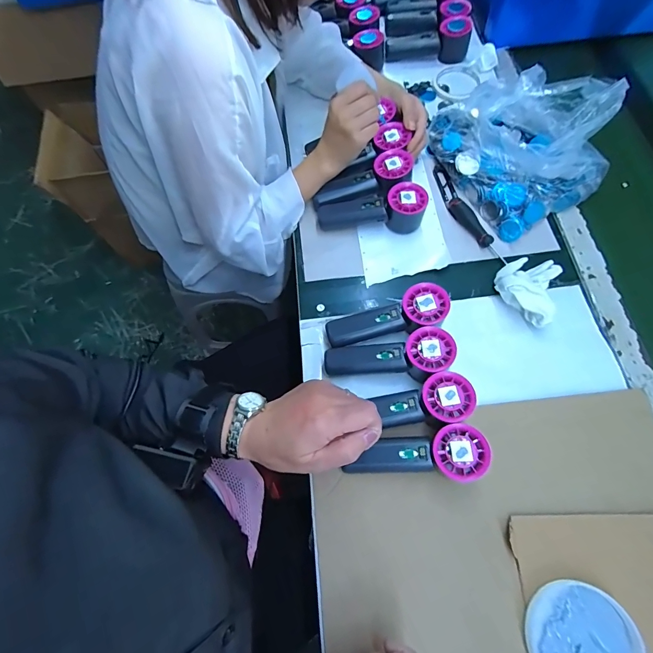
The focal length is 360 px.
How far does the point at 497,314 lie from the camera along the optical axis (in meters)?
0.489

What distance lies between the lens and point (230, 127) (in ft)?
1.381

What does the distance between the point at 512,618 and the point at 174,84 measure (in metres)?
0.669

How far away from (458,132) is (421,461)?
50.4cm

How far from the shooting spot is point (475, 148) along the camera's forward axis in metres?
0.555

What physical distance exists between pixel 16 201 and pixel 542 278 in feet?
6.508

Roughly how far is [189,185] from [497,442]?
0.516 meters

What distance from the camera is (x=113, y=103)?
46.5cm

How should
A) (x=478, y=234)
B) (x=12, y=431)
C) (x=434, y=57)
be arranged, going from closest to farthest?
(x=12, y=431) → (x=478, y=234) → (x=434, y=57)

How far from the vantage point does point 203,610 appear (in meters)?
0.226

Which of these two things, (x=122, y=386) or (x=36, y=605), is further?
(x=122, y=386)

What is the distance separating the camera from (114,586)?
0.182m

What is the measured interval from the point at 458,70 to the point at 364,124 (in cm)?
36.3

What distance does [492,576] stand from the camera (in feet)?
1.264

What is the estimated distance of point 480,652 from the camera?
0.383 meters

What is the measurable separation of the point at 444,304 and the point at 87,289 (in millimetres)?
1410

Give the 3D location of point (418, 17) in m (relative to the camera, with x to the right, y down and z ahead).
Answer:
(0.181, -0.611, 0.707)

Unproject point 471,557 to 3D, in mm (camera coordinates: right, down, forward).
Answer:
(161, 257, 397)

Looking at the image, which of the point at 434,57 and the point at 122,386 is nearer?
the point at 122,386

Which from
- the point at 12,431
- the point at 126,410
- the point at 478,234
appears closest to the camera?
the point at 12,431

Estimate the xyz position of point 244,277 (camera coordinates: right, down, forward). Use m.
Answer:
(-0.170, -0.103, 0.742)

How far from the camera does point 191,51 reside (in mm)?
380

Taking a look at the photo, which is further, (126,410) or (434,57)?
(434,57)
